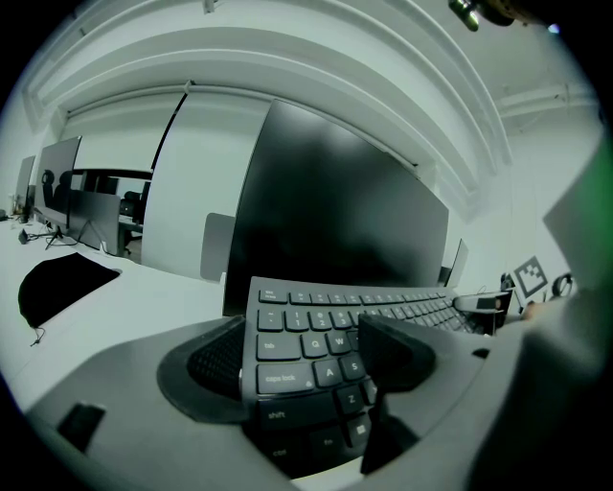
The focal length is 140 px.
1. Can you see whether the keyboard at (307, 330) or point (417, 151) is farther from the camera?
point (417, 151)
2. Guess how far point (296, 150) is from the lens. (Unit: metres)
0.170
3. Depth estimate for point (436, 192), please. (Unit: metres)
0.842
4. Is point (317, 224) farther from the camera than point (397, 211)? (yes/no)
No.
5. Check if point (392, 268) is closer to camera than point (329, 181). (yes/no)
No.
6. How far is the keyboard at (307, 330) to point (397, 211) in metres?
0.260
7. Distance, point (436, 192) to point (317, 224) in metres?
1.225
